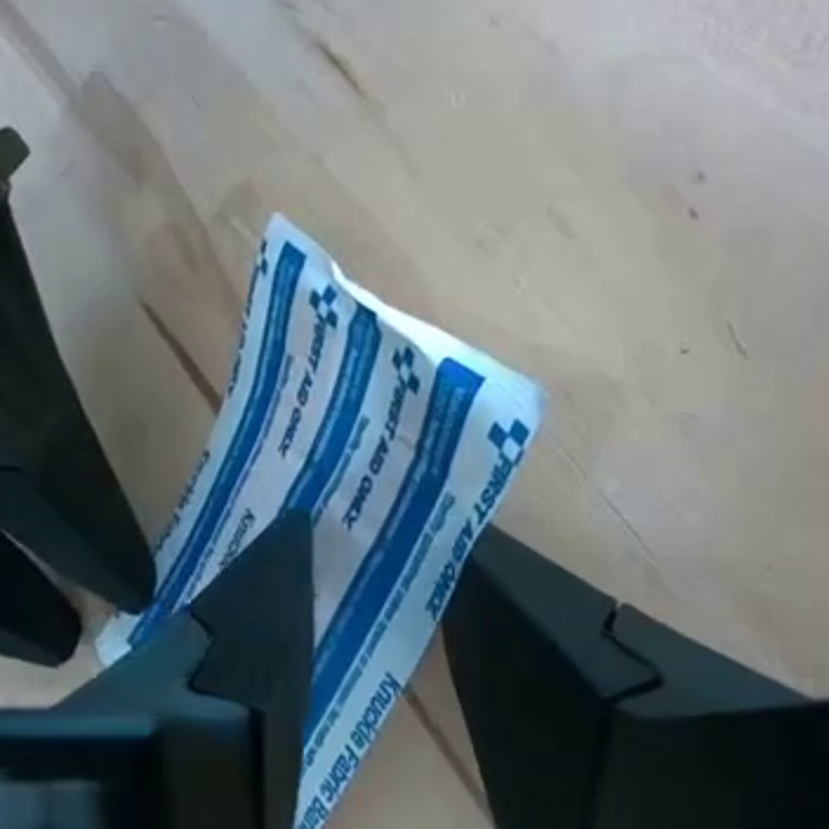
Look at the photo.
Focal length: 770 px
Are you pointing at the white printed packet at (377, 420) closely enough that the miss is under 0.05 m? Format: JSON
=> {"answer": true}
